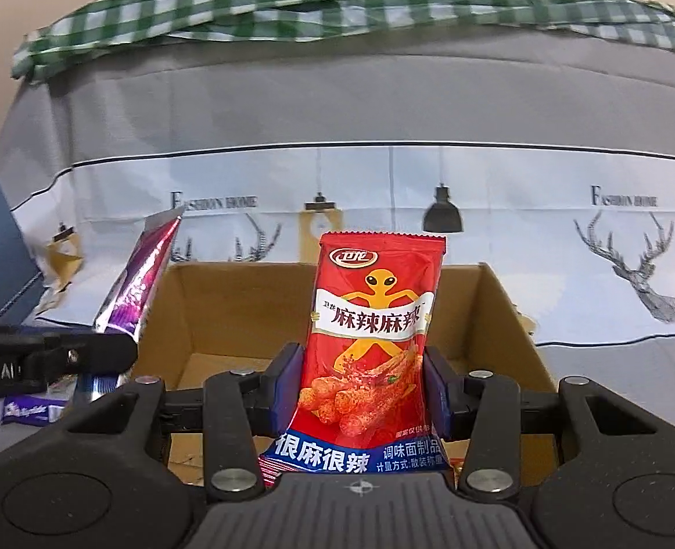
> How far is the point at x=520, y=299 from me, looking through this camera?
20.4 inches.
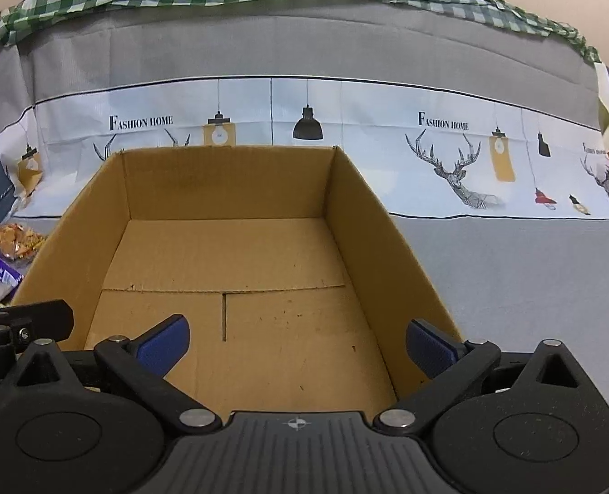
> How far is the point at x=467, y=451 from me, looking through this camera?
1.8 inches.
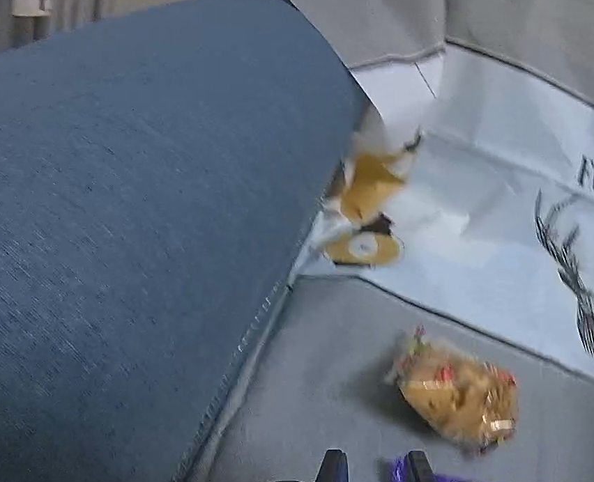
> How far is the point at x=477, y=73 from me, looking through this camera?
17.4 inches.
